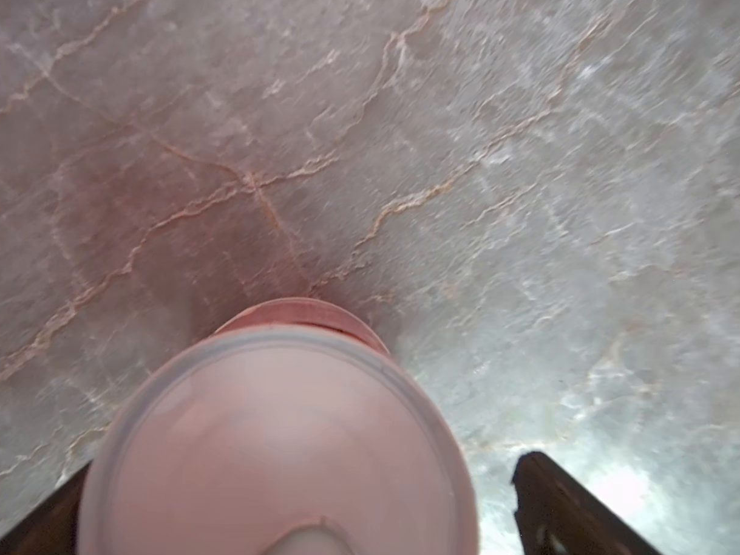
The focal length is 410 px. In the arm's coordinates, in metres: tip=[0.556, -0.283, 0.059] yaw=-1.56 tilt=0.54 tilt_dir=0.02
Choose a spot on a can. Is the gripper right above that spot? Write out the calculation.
Can: at (275, 469)
Spot straight below the gripper: (318, 474)
Gap right in the picture ≈ -0.008 m
Gap up in the picture ≈ 0.009 m
Picture right, in the arm's axes = (cos(yaw), sin(yaw)) = (cos(-1.56), sin(-1.56)) = (0.011, -1.000)
Picture up, in the arm's axes = (-sin(yaw), cos(yaw)) = (1.000, 0.011)
Move = gap right × picture right + gap up × picture up = -0.008 × (0.011, -1.000) + 0.009 × (1.000, 0.011) = (0.009, 0.008) m
Goal = tip + move = (0.556, -0.283) + (0.009, 0.008) = (0.565, -0.275) m
Distance to move = √(0.009² + 0.008²) = 0.012 m
Lined up (within 0.02 m)? 0.012 < 0.02, so yes
